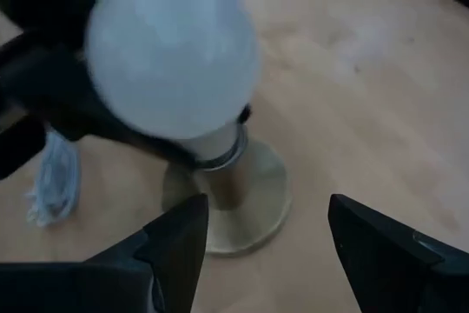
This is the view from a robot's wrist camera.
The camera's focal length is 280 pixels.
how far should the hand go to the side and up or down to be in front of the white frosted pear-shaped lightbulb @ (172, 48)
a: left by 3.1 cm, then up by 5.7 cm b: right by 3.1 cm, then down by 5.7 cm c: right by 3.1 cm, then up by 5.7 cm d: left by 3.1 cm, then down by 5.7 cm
a
